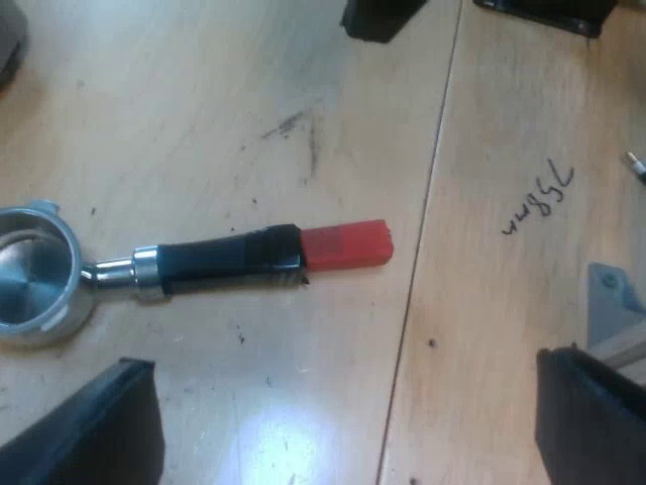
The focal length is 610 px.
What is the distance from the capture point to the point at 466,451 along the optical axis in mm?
310

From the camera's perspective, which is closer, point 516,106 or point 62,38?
point 62,38

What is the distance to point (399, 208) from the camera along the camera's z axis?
1.176 feet

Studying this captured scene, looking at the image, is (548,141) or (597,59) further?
(597,59)

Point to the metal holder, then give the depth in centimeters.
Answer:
(192, 267), 30.2 centimeters

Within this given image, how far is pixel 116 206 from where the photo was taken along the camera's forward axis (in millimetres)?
332

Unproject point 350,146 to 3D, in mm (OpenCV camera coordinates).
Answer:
(12, -68, 370)

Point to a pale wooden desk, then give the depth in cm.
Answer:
(201,91), 36.9 cm

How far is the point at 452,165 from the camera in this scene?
375 mm

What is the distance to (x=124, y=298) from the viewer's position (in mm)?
313

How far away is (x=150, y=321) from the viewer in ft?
1.020

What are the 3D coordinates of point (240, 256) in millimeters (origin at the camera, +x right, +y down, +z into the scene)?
(-45, -1, 306)

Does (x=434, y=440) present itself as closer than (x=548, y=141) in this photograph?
Yes

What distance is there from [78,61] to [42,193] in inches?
3.50

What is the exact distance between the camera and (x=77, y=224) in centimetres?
32.5

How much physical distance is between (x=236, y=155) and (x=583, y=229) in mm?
212

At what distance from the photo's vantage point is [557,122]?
400 mm

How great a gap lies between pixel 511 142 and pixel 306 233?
156mm

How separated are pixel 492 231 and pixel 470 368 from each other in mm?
84
